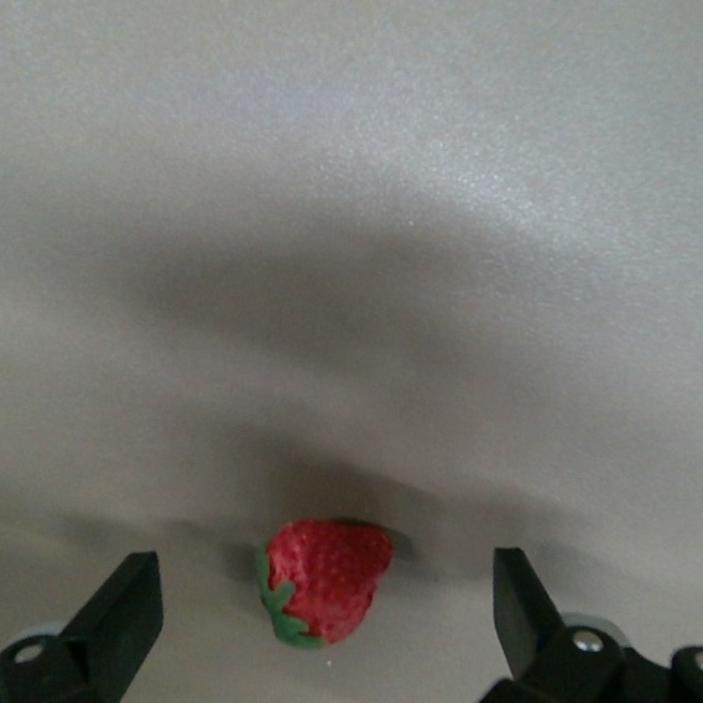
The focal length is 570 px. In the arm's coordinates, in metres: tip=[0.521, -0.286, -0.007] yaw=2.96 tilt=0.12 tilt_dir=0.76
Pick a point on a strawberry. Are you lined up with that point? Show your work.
Strawberry: at (321, 570)
Where the gripper would land: (328, 560)
Offset right in the picture ≈ 0.001 m
Offset up in the picture ≈ 0.010 m
Picture right, in the arm's axes = (cos(yaw), sin(yaw)) = (cos(2.96), sin(2.96)) = (-0.984, 0.181)
Picture up, in the arm's axes = (-sin(yaw), cos(yaw)) = (-0.181, -0.984)
Move = offset right × picture right + offset up × picture up = 0.001 × (-0.984, 0.181) + 0.010 × (-0.181, -0.984) = (-0.003, -0.010) m
New position = tip + move = (0.521, -0.286) + (-0.003, -0.010) = (0.518, -0.296) m
Distance to move = √((-0.003)² + (-0.010)²) = 0.010 m
Lined up (within 0.02 m)? 0.010 < 0.02, so yes
